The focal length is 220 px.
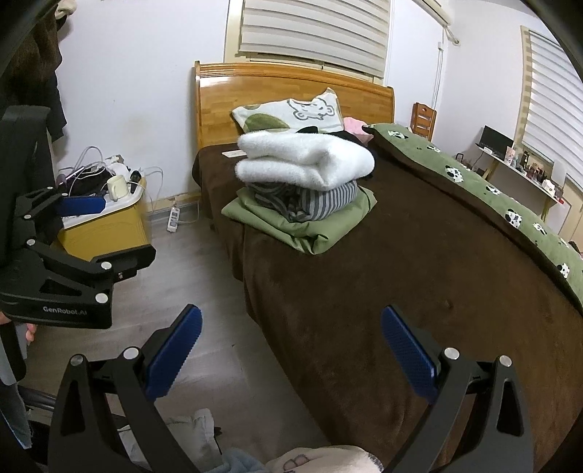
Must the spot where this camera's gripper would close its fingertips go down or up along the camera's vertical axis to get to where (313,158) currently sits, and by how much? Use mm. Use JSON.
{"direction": "up", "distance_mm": 184}

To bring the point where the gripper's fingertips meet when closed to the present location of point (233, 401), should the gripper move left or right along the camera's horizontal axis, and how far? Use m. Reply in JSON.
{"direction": "left", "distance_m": 0.151}

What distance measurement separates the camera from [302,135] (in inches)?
15.28

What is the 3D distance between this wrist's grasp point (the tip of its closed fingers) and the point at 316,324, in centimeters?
21.9

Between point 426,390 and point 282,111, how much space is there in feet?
3.99

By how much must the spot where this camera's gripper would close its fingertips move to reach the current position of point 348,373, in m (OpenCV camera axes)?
(0.080, 0.144, 0.137)

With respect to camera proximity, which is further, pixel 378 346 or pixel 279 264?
pixel 279 264

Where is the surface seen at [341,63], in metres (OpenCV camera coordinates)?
(0.345, -1.218, 1.126)

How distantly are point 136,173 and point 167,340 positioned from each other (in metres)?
1.18

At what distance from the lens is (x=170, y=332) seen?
78mm

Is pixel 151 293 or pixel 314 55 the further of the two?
pixel 314 55

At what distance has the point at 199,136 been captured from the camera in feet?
3.15

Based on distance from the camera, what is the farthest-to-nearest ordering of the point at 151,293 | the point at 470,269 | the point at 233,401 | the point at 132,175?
1. the point at 132,175
2. the point at 151,293
3. the point at 233,401
4. the point at 470,269

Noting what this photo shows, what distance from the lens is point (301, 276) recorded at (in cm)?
39.2

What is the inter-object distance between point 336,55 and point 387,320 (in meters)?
1.64

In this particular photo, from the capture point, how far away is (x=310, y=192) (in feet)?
1.38

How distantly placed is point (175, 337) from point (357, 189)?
0.53 meters

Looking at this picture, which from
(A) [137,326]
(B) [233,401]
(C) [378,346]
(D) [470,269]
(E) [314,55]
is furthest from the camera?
(E) [314,55]

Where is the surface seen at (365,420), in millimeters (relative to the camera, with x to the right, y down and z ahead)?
(97, 228, 211)

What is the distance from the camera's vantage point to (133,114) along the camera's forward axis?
2.706 feet

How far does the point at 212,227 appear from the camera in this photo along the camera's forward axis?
1.15 metres

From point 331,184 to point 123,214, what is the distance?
96.9 cm

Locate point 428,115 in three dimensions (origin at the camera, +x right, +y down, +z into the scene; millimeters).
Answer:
(1438, -1330, 1729)

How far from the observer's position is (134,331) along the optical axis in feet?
1.98

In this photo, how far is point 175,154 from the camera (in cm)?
105.4

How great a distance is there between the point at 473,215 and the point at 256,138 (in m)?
0.79
